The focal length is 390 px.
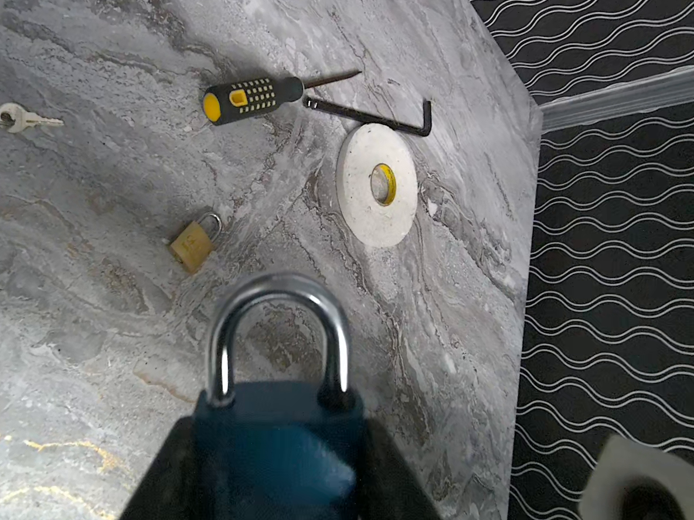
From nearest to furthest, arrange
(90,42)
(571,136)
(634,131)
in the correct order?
1. (90,42)
2. (634,131)
3. (571,136)

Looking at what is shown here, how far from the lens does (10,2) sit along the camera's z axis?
177 mm

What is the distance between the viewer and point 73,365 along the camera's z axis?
8.34 inches

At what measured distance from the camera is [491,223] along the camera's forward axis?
610mm

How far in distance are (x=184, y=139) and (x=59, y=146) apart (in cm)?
8.0

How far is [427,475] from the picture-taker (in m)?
0.481

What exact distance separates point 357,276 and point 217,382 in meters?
0.312

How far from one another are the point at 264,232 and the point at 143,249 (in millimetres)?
98

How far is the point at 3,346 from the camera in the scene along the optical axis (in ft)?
0.610

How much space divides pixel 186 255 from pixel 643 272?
66.6cm

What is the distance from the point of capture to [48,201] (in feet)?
0.646

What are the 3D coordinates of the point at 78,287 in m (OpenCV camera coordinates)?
(-0.158, 0.016, 0.211)

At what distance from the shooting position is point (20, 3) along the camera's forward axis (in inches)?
7.10

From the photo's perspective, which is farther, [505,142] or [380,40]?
[505,142]

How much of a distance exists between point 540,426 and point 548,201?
35.6 centimetres

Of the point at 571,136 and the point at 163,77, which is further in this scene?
the point at 571,136

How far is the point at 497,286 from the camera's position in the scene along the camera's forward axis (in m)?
0.622

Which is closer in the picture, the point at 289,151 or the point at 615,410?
the point at 289,151

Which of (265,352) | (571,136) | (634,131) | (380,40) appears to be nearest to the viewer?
(265,352)

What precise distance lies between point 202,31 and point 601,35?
0.641 metres

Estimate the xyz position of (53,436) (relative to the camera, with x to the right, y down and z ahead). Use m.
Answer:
(-0.164, 0.093, 0.206)

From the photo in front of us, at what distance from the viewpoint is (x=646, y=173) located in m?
0.697

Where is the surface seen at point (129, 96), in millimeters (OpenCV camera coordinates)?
(-141, -98, 227)
